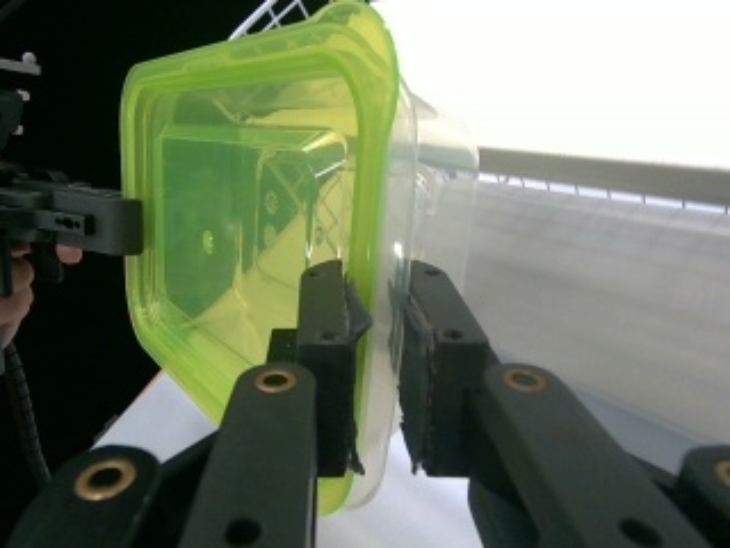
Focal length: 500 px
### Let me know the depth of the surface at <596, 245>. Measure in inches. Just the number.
14.8

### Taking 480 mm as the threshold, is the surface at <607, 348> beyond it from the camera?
no

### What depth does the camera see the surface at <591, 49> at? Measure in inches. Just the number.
16.7

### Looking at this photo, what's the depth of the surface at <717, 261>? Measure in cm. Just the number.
32.7

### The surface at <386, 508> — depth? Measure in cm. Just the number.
33.8

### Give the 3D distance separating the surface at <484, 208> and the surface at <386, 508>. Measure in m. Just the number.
0.261

